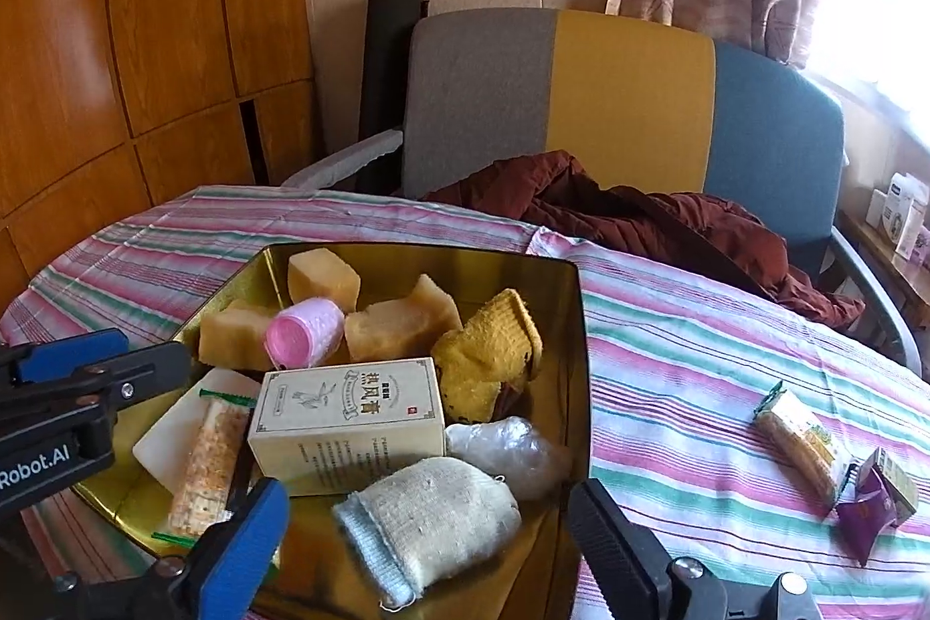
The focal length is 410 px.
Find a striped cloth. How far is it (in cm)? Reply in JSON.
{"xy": [698, 328], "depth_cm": 32.0}
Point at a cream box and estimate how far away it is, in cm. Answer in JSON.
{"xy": [348, 422], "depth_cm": 19.2}
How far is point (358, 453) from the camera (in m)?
0.198
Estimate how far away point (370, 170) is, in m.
1.043
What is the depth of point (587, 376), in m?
0.206
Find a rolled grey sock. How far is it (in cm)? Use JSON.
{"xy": [430, 519], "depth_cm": 16.3}
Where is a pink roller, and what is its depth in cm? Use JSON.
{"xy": [305, 331], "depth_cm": 23.9}
